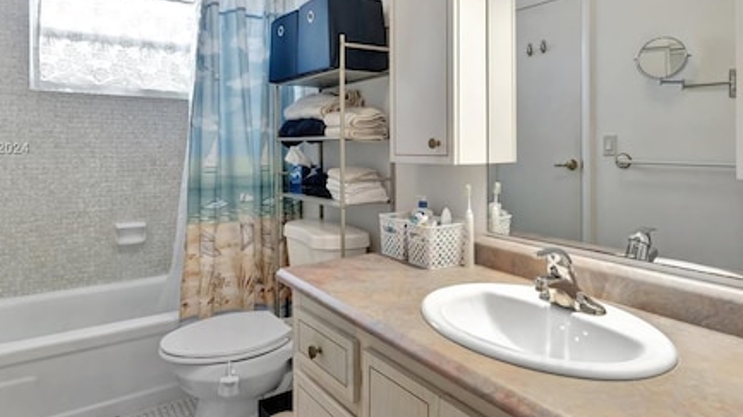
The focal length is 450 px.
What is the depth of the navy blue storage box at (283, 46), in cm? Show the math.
Edge pixels: (283, 14), (282, 83)
Actual size ≈ 32.2 cm
Size in the image = √((283 − 282)² + (83 − 14)²) = 69 px
Depth = focal length × actual size ÷ size in the image = 450 × 32.2 ÷ 69 = 210.0 cm
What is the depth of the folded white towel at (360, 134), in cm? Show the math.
Edge pixels: (324, 133), (388, 134)
Actual size ≈ 25.0 cm
Size in the image = √((388 − 324)² + (134 − 133)²) = 64 px
Depth = focal length × actual size ÷ size in the image = 450 × 25.0 ÷ 64 = 175.8 cm
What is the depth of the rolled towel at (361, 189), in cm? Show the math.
Edge pixels: (327, 190), (388, 194)
Actual size ≈ 24.3 cm
Size in the image = √((388 − 327)² + (194 − 190)²) = 61 px
Depth = focal length × actual size ÷ size in the image = 450 × 24.3 ÷ 61 = 179.3 cm
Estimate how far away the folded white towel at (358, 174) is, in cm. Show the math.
Edge pixels: (327, 176), (381, 173)
Actual size ≈ 22.0 cm
Size in the image = √((381 − 327)² + (176 − 173)²) = 54 px
Depth = focal length × actual size ÷ size in the image = 450 × 22.0 ÷ 54 = 183.3 cm
